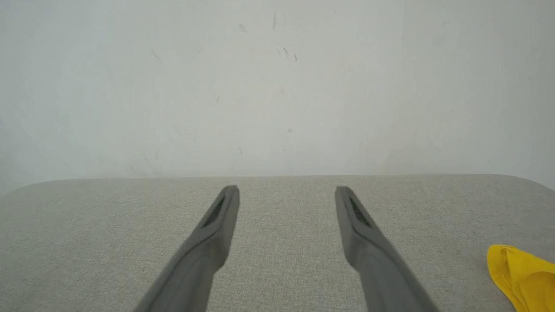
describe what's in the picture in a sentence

Two dark gripper fingers reach over a mostly bare, speckled grey surface in front of a scuffed white wall, with a bright yellow piece of what looks like cloth at the lower right edge.

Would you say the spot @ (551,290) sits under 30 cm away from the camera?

yes

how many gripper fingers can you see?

two

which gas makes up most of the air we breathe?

nitrogen

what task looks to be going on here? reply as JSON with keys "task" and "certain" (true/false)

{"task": "possibly handling the yellow cloth-like item, but nothing is being gripped yet", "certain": false}

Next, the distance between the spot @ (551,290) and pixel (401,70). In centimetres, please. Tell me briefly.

approx 41.4 cm

